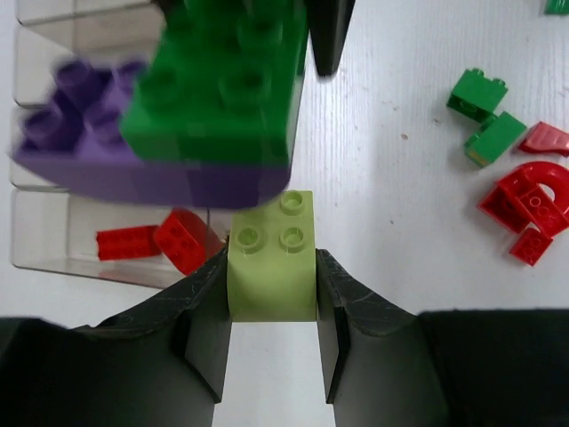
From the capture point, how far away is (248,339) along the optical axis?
0.329 m

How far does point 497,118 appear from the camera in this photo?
237 millimetres

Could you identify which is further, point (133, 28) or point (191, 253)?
point (133, 28)

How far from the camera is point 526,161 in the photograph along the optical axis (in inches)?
10.13

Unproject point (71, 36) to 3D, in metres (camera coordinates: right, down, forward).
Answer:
(-0.221, -0.186, 0.352)

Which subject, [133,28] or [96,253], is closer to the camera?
[133,28]

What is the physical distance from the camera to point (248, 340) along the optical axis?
32.9 cm

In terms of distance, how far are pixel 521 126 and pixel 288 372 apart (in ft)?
0.884

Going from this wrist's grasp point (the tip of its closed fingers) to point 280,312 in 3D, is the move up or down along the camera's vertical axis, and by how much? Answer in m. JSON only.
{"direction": "down", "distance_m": 0.018}

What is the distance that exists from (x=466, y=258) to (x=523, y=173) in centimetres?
7.5

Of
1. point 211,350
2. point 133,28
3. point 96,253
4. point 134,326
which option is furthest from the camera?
point 96,253

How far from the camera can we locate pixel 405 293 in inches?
11.23

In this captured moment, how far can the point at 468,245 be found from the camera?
0.271 metres

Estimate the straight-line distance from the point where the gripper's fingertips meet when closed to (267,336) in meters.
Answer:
0.198

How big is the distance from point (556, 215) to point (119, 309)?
398mm

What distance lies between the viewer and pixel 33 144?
78 millimetres

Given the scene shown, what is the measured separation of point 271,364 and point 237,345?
1.45 inches

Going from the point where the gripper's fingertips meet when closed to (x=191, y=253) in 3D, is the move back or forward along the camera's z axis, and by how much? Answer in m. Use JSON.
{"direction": "forward", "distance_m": 0.152}

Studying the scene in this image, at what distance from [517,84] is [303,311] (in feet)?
0.830

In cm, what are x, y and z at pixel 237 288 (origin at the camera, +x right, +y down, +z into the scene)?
(-1.7, 2.5, 12.4)

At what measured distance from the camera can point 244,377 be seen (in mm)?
330

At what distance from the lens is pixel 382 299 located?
0.090 metres

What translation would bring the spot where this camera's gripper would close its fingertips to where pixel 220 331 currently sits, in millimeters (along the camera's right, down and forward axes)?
(-15, 20, -38)

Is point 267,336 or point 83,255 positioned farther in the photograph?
point 83,255

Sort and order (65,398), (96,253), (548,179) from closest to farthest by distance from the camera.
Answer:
(65,398) < (548,179) < (96,253)

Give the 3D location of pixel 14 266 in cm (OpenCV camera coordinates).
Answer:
(-32.6, 5.7, 41.2)

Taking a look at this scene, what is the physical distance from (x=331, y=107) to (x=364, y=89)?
3.2cm
